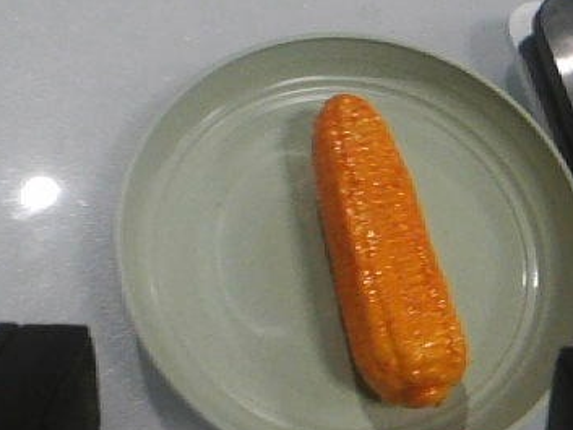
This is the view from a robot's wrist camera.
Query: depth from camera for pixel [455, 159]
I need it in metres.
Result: 0.366 meters
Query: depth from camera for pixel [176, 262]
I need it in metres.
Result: 0.323 meters
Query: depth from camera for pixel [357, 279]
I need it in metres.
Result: 0.297 meters
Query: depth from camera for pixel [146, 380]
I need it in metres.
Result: 0.311 meters
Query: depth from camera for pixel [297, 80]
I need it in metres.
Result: 0.367 meters
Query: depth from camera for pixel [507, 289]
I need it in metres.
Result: 0.339 meters
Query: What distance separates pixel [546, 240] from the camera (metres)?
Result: 0.344 meters
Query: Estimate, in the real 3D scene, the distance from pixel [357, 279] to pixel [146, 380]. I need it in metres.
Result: 0.091 meters
